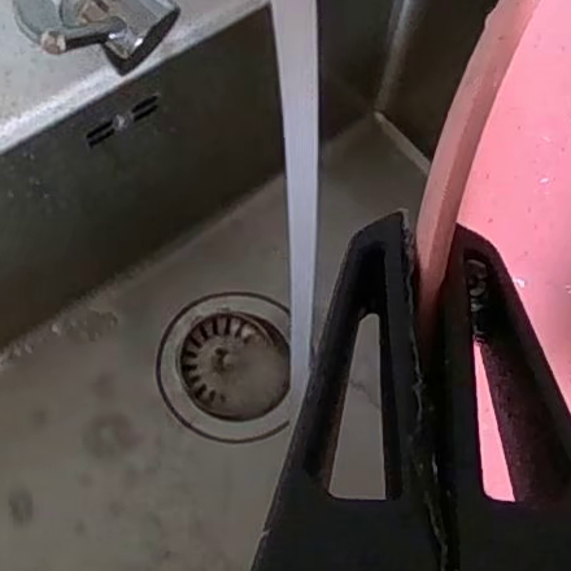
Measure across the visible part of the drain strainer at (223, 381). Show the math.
Physical size ≈ 11.3 cm
Edges: (223, 293), (223, 440)
Size in pixels = 440 − 293 = 147 px
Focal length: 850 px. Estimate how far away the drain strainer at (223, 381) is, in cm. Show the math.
Depth = focal length × physical size ÷ size in pixels = 850 × 11.3 ÷ 147 = 65.3 cm
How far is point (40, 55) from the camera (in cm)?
47.6
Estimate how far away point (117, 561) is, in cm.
57.5
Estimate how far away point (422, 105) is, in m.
0.70
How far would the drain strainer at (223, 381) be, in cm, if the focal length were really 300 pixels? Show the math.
Depth = focal length × physical size ÷ size in pixels = 300 × 11.3 ÷ 147 = 23.1 cm
